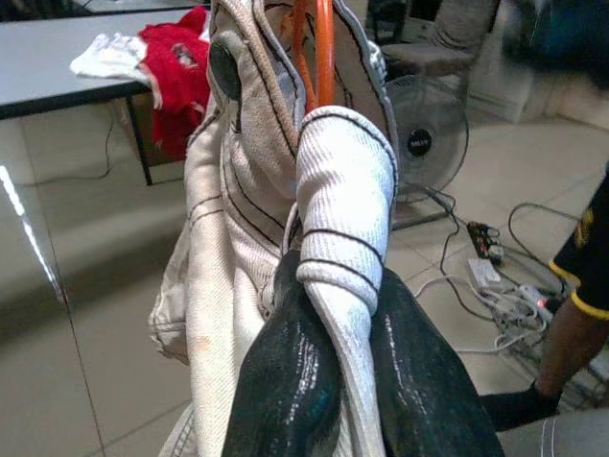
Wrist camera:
The 3D distance between the point at column 521, row 341 and the point at column 94, row 58 comes to 126 centimeters.
The 3D distance between the point at column 324, row 227 and the point at column 503, row 368 comes to 115 centimeters.
The 3D distance between the point at column 88, row 24 and the point at column 529, row 324 comes to 148 centimeters.
The range from the camera to the point at column 84, row 426 is 86 centimeters.
From where the picture was taken, the point at column 503, row 368 is about 102 centimeters away.
